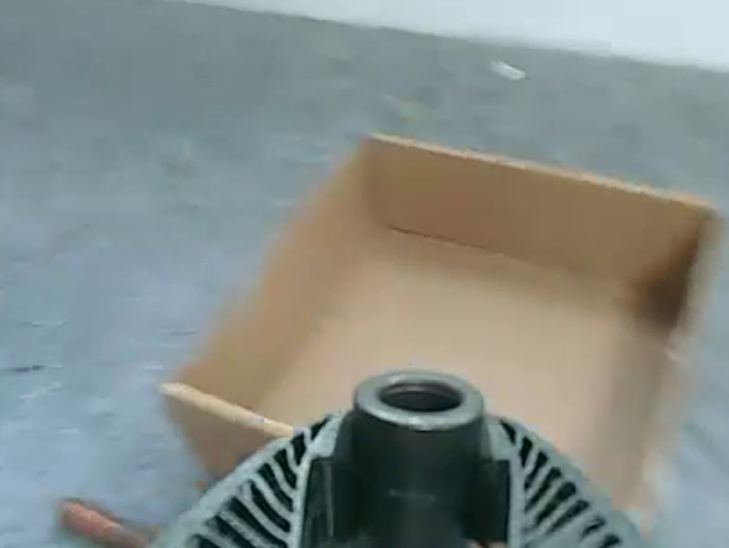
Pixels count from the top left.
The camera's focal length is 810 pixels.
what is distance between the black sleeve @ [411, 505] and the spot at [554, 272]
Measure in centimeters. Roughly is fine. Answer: approx. 25 centimeters
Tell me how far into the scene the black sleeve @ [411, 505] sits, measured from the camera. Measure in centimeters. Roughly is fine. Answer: approx. 11 centimeters
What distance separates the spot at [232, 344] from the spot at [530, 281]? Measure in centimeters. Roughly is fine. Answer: approx. 13 centimeters
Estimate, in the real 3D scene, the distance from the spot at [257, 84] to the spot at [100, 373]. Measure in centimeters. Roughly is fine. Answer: approx. 21 centimeters
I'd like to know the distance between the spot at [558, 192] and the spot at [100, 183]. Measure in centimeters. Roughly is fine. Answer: approx. 24 centimeters
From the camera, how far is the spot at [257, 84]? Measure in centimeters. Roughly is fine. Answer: approx. 49 centimeters
